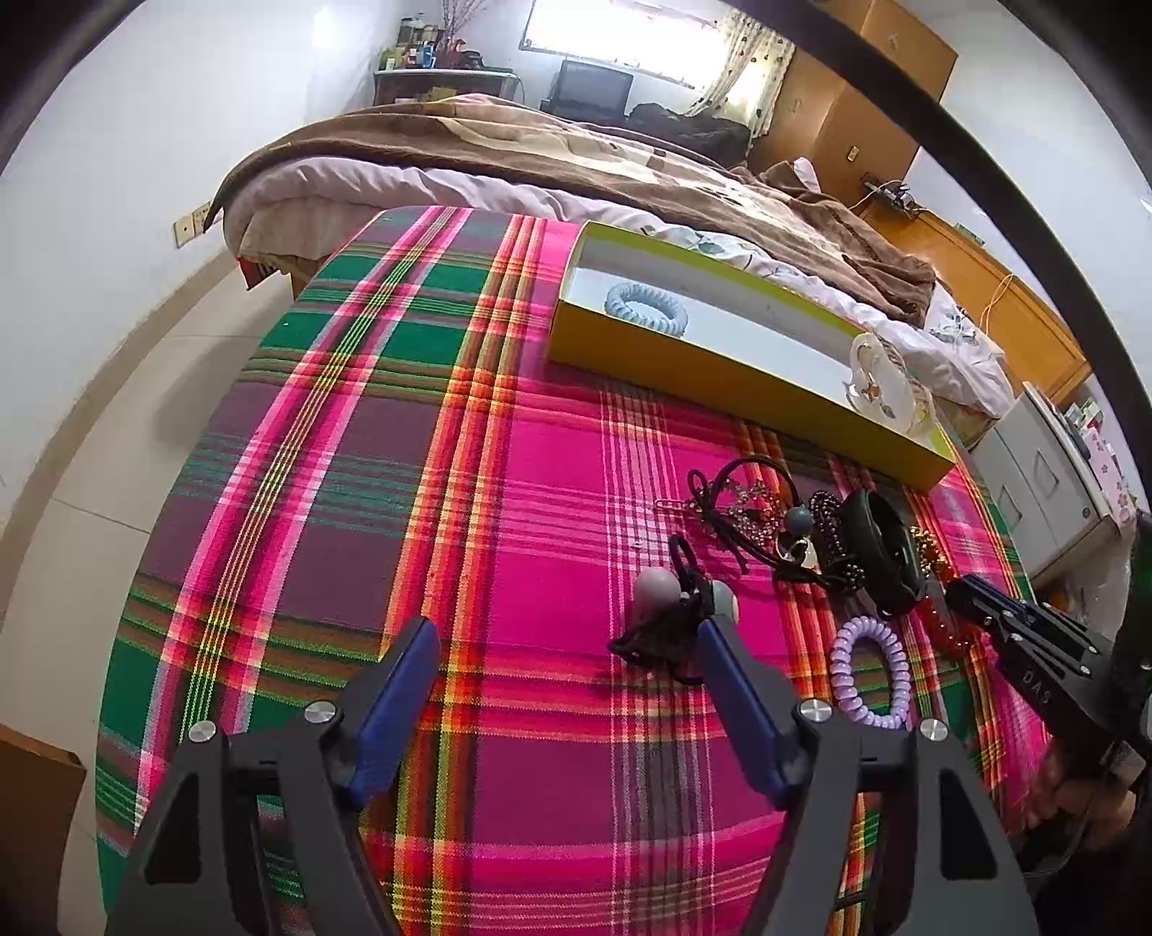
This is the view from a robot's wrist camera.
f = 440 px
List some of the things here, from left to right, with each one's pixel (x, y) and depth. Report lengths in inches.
- bed: [291, 204], 18.1 in
- brown blanket: [474, 135], 25.1 in
- light blue spiral bracelet: [639, 304], 10.5 in
- black hair tie: [664, 641], 5.1 in
- yellow cardboard box: [754, 349], 10.8 in
- black hair tie: [798, 523], 6.7 in
- black bracelet: [825, 507], 7.2 in
- purple spiral hair tie: [847, 696], 5.2 in
- brown blanket: [909, 281], 36.6 in

